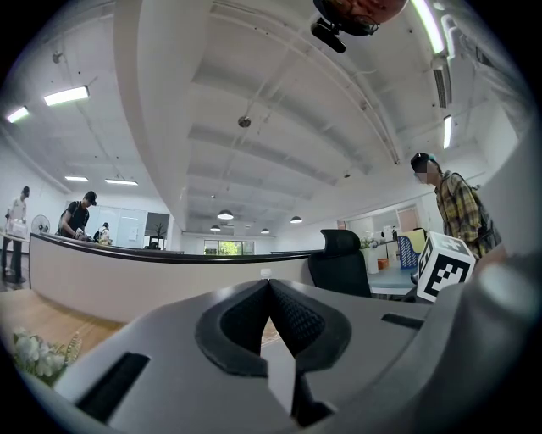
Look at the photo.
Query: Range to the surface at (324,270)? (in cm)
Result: Around 62.2 centimetres.
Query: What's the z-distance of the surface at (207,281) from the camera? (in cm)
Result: Roughly 41.5 centimetres.
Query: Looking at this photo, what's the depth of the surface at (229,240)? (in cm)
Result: Roughly 612.6 centimetres from the viewpoint.
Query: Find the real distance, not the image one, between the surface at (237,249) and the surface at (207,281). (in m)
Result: Around 5.960 metres, point to point.
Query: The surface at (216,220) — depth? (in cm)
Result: 615.4 centimetres, roughly.
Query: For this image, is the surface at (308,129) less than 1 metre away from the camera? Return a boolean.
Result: False
